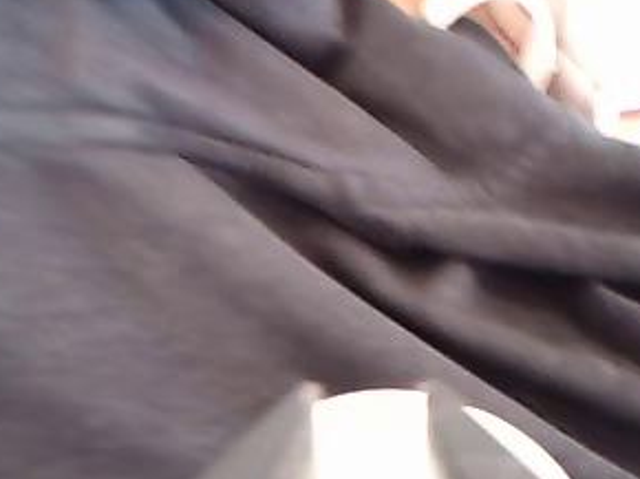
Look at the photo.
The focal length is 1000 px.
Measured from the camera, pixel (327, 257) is 393 millimetres away.
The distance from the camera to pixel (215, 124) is 401 millimetres.
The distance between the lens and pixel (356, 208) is 396 millimetres.
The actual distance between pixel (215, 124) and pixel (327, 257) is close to 70 millimetres.
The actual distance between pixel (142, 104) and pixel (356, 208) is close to 94 millimetres.
